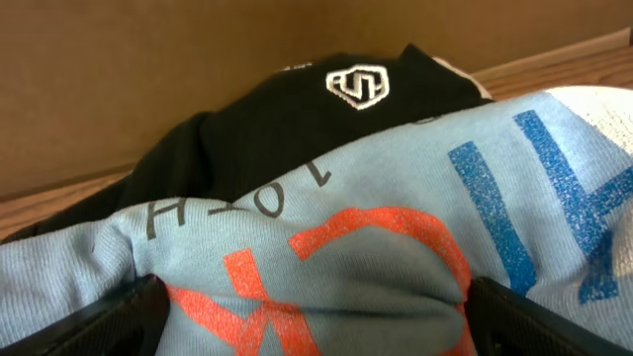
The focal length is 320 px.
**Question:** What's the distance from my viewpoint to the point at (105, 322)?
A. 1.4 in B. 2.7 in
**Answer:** B.

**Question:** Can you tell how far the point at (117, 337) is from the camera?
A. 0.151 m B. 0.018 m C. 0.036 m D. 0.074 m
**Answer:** D.

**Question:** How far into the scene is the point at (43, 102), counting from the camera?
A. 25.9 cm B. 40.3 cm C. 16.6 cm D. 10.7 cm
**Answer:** C.

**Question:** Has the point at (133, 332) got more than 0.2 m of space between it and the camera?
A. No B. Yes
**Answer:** A.

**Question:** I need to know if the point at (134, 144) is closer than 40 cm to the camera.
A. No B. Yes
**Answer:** B.

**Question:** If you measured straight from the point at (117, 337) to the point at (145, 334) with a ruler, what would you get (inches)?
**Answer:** 0.5 in

